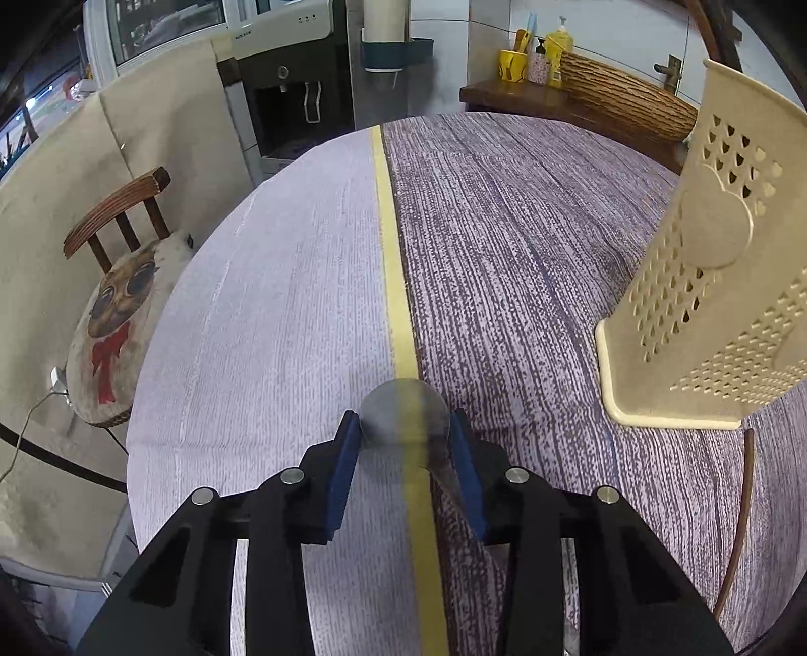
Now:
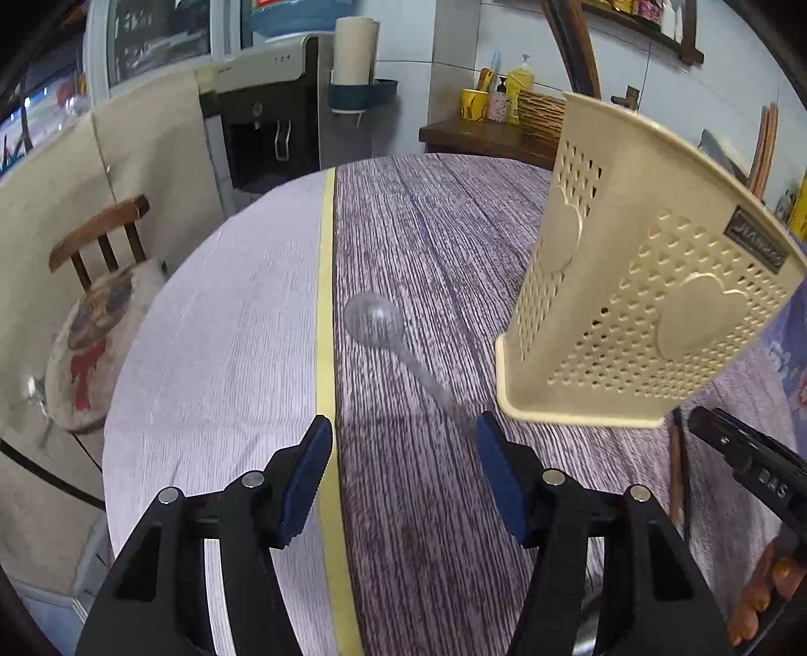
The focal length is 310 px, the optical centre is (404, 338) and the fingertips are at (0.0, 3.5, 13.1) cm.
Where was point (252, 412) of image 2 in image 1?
[312, 407]
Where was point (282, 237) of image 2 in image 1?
[331, 200]
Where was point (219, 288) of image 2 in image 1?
[257, 263]
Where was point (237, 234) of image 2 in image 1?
[274, 200]
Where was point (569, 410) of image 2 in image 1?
[671, 413]
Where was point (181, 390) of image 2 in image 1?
[219, 381]
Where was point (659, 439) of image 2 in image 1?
[736, 441]
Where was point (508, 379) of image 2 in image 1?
[614, 377]
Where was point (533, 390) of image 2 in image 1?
[647, 394]
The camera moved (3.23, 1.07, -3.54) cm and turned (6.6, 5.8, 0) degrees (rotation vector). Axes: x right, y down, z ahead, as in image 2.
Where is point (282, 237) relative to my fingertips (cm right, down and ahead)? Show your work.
In image 1: (331, 200)
Lens distortion: too large to triangulate
Depth by eye ≈ 25.9 cm
Right of the camera ≈ -11.2 cm
Down from the camera ≈ -9.3 cm
From the fingertips = (right, down, depth) − fingertips = (-11.2, -9.3, 25.9) − (0.0, 3.5, 13.1) = (-11.2, -12.8, 12.8) cm
Would the fingertips close on that exact spot? no
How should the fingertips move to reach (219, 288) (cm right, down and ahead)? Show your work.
In image 1: (257, 263)
Lens distortion: too large to triangulate
Depth by eye ≈ 21.6 cm
Right of the camera ≈ -15.0 cm
Down from the camera ≈ -4.1 cm
From the fingertips = (right, down, depth) − fingertips = (-15.0, -4.1, 21.6) − (0.0, 3.5, 13.1) = (-15.0, -7.6, 8.5) cm
Would the fingertips close on that exact spot? no
